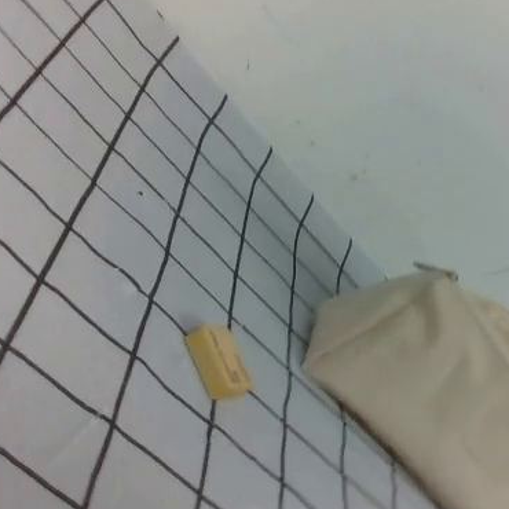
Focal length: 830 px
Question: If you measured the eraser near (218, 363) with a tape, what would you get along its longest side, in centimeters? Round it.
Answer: roughly 4 centimeters

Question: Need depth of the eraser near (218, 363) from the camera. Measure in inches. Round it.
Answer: roughly 16 inches

